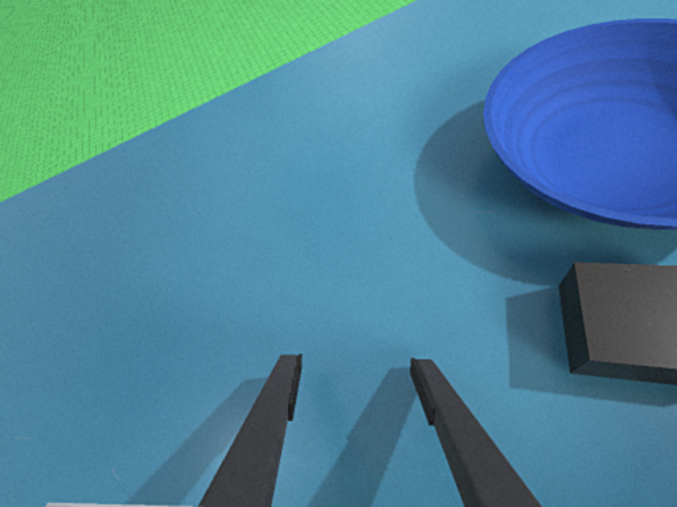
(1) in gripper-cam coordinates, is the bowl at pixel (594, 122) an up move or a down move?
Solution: Go up to aim at the bowl at pixel (594, 122).
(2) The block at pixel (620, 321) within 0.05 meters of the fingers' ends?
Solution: No.
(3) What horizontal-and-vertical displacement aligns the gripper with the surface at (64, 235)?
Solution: Adjust 0.178 meters to the left and 0.030 meters up.
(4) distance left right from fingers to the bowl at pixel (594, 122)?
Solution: 0.115 meters to the right, approximately.
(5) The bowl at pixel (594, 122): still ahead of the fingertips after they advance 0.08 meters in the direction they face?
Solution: No.
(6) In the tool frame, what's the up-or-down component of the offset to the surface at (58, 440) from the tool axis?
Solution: Looks like 0.046 meters down.
